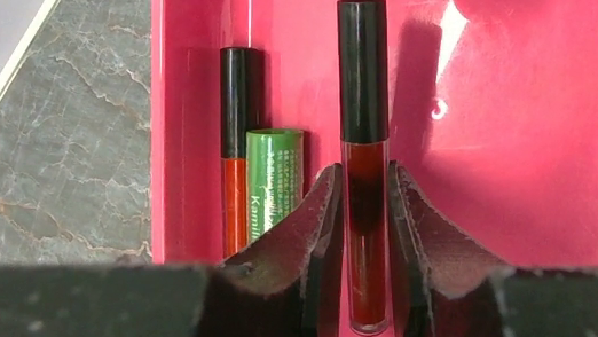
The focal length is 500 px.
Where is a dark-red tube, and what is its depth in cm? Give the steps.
Location: (364, 131)
Edges: (342, 166), (386, 165)
Span in pixels = sqrt((386 - 342)^2 + (166 - 165)^2) = 44 px
Actual span: about 1.2 cm
Depth = focal length * actual span / span in pixels = 500 * 1.2 / 44 = 13.6 cm
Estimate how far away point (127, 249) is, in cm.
26.8
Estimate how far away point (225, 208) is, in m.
0.173
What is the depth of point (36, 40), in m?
0.329
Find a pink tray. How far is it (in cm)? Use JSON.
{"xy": [576, 72], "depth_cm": 13.7}
